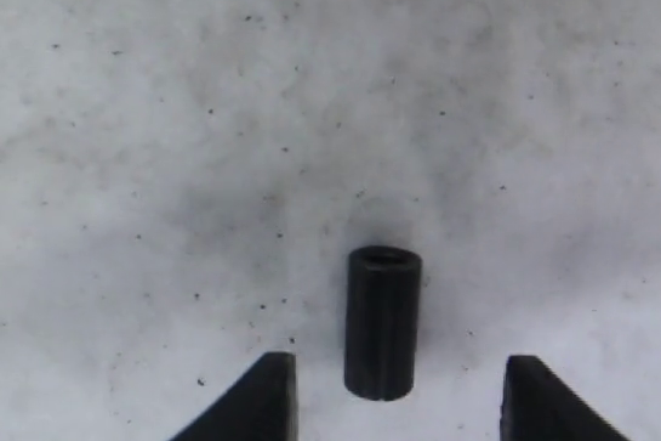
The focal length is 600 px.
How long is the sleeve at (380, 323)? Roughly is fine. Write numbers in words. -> four centimetres
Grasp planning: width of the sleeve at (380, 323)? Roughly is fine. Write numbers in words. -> two centimetres
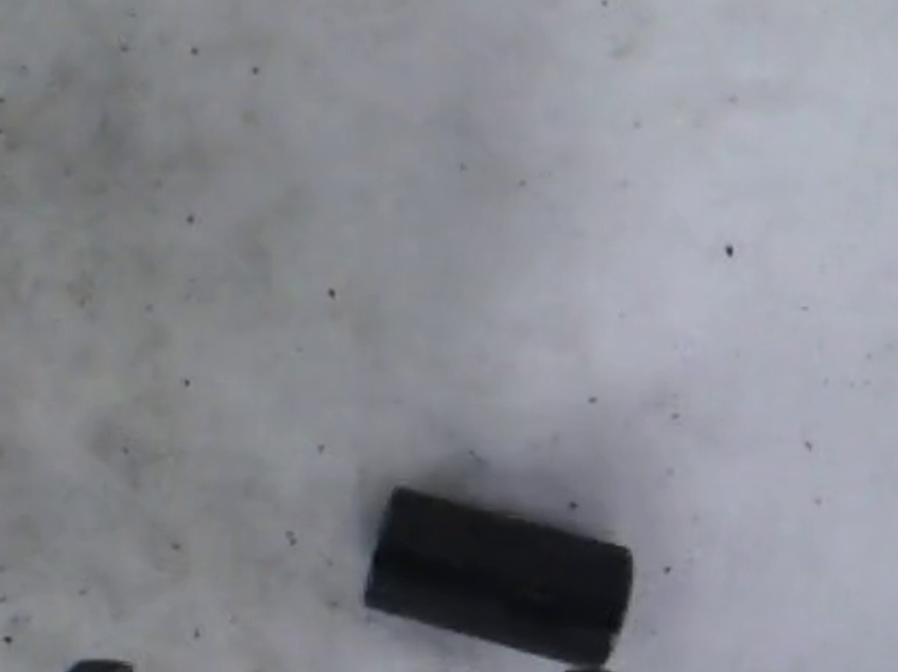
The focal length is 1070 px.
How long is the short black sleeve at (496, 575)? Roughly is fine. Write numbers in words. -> three centimetres
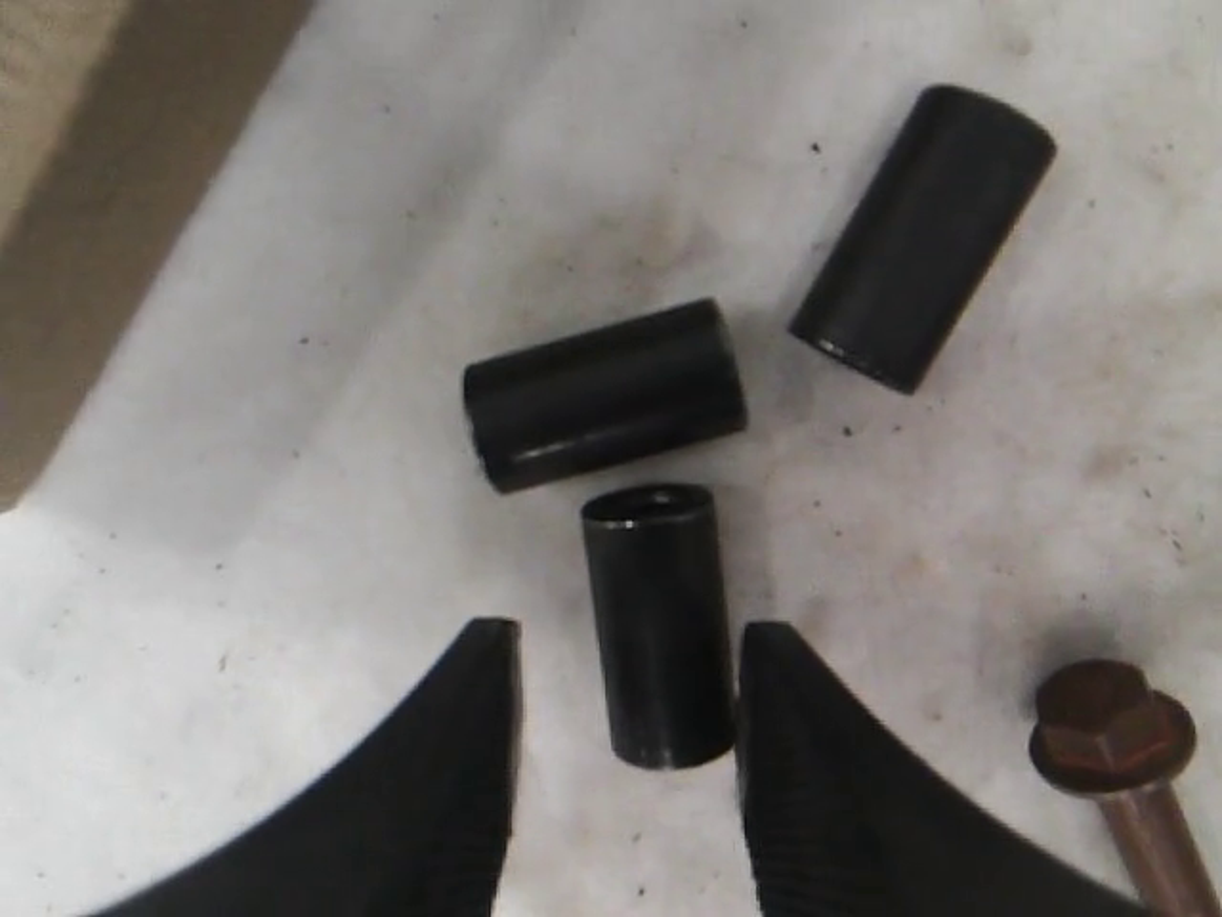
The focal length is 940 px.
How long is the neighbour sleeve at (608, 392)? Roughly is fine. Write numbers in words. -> four centimetres
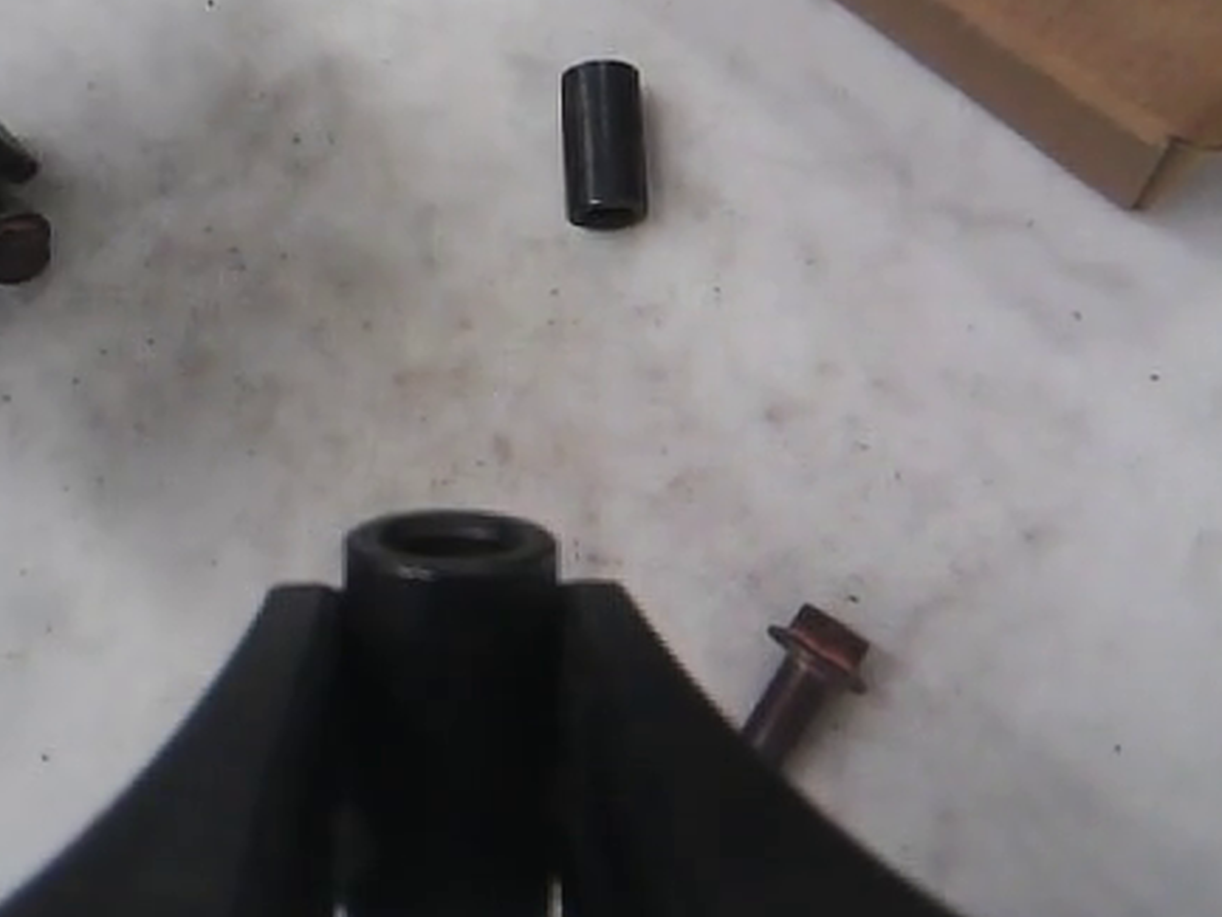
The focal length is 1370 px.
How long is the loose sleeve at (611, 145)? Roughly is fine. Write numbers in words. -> four centimetres
